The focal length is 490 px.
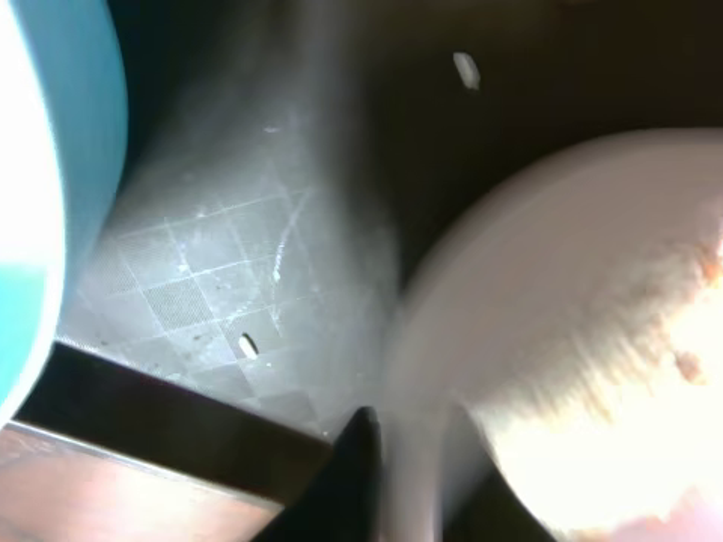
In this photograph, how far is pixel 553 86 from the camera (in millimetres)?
93

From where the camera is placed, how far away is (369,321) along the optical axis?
118mm

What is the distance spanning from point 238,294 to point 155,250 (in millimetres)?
20

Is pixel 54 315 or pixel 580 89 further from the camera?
pixel 580 89

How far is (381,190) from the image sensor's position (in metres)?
0.103

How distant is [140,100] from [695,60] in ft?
0.352

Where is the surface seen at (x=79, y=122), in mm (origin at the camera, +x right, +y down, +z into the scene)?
(-34, -18, 62)

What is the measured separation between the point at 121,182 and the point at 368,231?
0.167 ft

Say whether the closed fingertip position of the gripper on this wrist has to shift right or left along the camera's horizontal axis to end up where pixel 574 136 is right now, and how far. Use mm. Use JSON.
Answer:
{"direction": "right", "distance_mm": 36}

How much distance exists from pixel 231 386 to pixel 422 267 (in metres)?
0.058

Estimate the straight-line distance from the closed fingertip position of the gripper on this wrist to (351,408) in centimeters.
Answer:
3.8

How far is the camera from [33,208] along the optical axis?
0.323 feet

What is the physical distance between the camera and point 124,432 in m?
0.122

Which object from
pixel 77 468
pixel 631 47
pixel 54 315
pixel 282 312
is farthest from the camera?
pixel 77 468

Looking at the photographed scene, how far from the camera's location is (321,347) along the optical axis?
0.122 metres

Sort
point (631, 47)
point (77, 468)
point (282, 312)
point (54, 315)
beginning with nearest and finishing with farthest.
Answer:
point (54, 315) < point (631, 47) < point (282, 312) < point (77, 468)

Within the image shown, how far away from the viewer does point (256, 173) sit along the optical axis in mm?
101

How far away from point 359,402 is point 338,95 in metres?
0.077

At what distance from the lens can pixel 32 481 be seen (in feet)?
0.473

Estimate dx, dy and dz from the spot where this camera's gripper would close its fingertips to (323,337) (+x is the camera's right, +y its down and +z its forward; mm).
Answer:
(-17, -18, 26)

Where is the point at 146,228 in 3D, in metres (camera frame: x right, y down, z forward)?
(-0.045, -0.009, 0.107)

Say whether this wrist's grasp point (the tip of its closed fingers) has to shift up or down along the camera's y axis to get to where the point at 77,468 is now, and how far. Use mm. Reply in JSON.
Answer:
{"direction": "down", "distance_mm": 21}

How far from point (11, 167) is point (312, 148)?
56 mm

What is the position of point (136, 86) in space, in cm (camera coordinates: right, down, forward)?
(-4.1, -3.4, 9.3)

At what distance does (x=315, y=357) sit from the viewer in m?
0.123

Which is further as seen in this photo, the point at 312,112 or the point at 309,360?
the point at 309,360

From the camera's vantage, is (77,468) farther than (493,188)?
Yes
